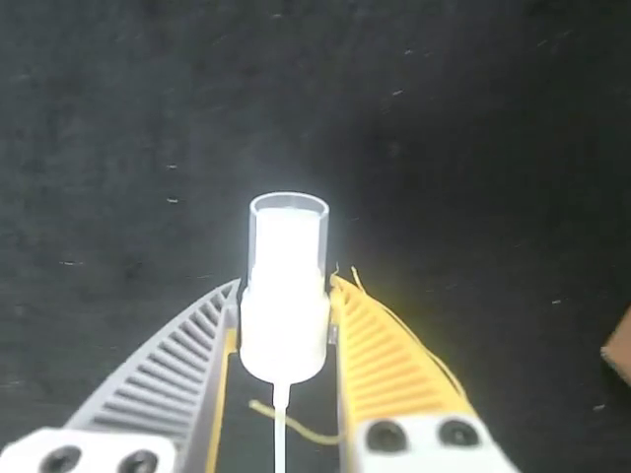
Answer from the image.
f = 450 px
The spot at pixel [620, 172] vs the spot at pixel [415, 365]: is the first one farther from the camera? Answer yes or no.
yes

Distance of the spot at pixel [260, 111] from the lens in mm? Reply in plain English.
Roughly 146 millimeters from the viewpoint.

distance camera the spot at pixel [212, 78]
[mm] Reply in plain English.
It's roughly 142 millimeters from the lens.

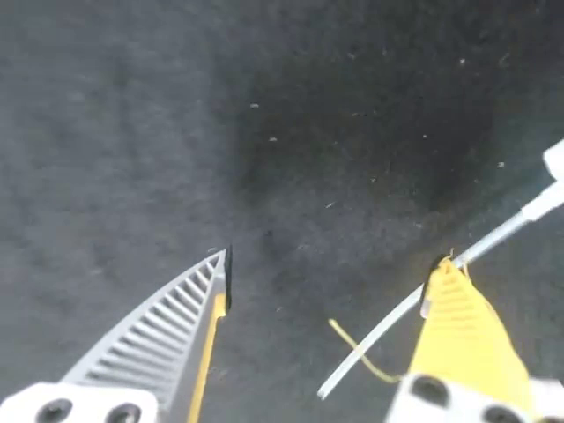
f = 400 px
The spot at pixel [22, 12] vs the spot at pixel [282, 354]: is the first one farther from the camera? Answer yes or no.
no

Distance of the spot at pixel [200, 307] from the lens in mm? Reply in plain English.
Roughly 105 millimeters from the viewpoint.

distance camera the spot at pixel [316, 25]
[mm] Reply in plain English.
It's roughly 116 millimeters from the lens.

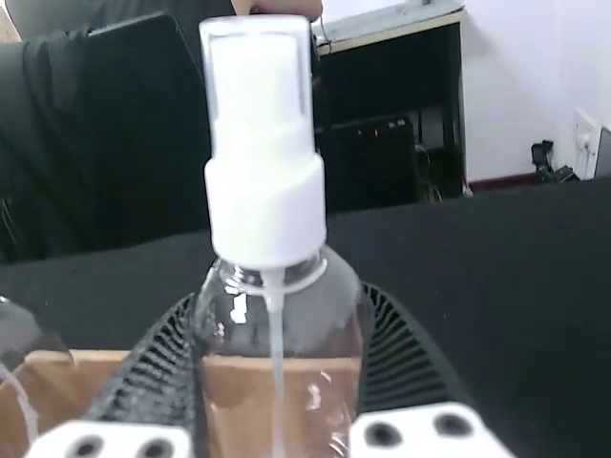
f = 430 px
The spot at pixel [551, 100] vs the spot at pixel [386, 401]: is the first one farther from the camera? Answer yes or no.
yes

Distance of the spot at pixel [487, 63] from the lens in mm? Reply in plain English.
Roughly 1403 millimeters from the viewpoint.

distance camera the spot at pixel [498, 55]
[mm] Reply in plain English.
It's roughly 1373 millimeters from the lens.

